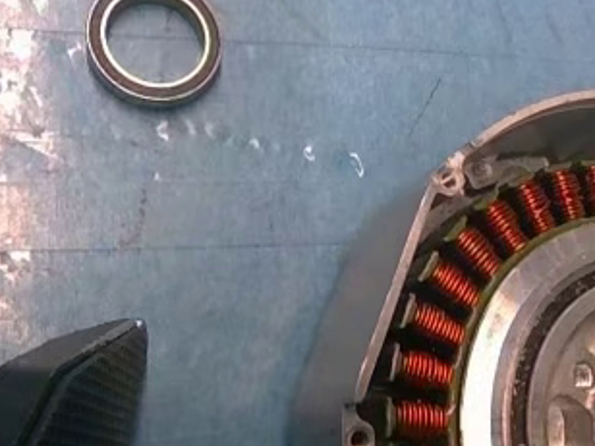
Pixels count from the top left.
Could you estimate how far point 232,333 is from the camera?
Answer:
Roughly 0.119 m.
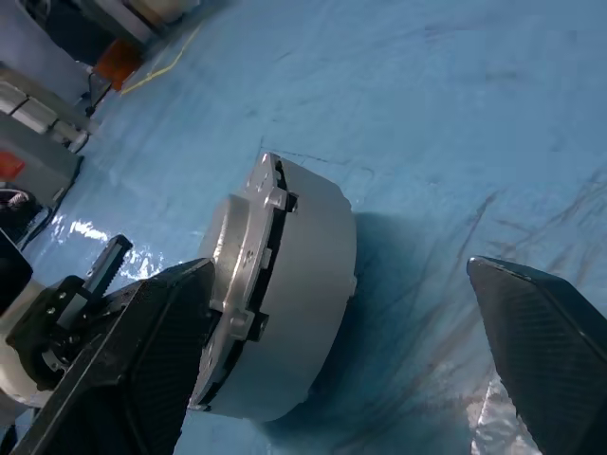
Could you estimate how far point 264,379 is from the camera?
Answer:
Roughly 0.112 m.
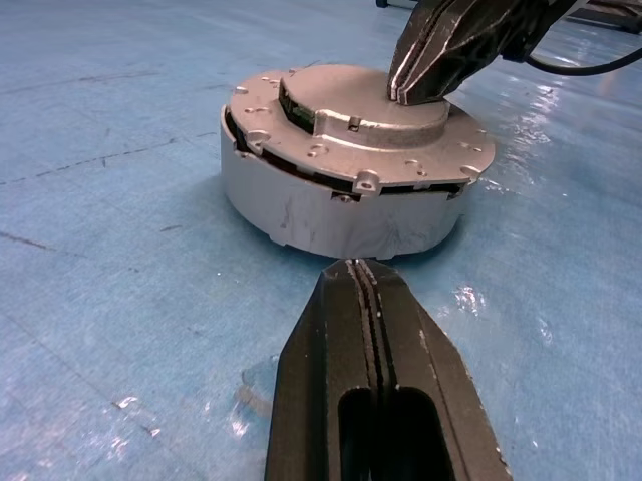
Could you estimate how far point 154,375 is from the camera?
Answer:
Roughly 0.095 m.
